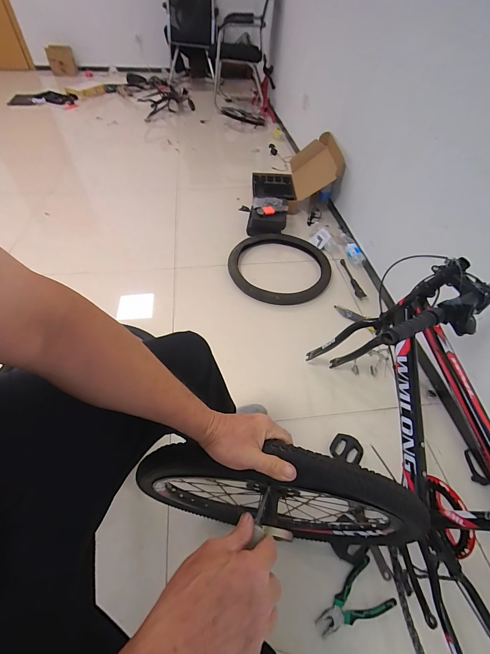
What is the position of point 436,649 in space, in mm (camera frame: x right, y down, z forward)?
(412, 691, 640)

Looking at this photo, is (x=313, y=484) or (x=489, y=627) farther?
(x=489, y=627)

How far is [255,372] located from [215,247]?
1.224 m

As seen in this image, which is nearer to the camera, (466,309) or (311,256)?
(466,309)

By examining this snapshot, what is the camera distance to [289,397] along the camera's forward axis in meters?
1.022

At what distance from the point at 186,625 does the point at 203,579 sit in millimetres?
31

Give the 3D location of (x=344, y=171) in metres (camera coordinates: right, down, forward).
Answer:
(0.530, -0.822, 1.581)

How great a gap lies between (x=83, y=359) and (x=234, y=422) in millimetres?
202

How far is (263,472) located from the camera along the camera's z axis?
0.383m

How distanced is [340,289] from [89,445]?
116.9 cm

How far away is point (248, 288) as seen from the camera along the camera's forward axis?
4.342 ft

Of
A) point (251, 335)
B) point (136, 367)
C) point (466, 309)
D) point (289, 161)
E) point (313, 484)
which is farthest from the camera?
point (289, 161)

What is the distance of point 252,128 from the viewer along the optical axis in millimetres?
2476

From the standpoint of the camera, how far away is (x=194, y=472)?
17.21 inches

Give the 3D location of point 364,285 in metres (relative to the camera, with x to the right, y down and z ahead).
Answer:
(0.522, -0.181, 1.306)

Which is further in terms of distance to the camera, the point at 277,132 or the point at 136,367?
the point at 277,132

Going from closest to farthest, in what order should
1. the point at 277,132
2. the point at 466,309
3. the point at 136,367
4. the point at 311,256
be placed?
the point at 136,367 → the point at 466,309 → the point at 311,256 → the point at 277,132

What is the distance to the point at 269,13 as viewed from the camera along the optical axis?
2.060 m

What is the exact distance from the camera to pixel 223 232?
195.7 centimetres

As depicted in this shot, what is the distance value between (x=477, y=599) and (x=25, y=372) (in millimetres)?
928

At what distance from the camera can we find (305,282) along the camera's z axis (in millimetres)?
1338

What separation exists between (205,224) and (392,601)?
2008 millimetres

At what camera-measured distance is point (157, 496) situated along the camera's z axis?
25.37 inches
